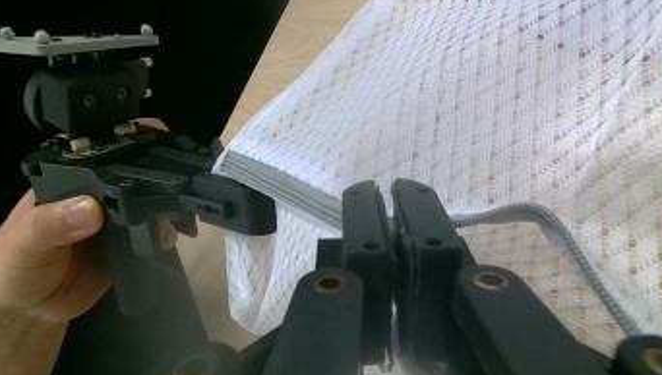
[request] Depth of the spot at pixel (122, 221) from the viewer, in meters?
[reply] Approximately 0.15 m.
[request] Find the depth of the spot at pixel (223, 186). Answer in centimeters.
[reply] Its depth is about 15 cm.
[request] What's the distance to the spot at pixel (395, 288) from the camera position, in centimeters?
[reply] It's 8 cm away.
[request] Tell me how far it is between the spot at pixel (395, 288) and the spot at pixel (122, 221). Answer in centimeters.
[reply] About 11 cm apart.
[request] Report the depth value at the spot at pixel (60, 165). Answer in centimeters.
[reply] About 16 cm from the camera.
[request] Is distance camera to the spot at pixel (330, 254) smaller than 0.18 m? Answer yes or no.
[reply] yes
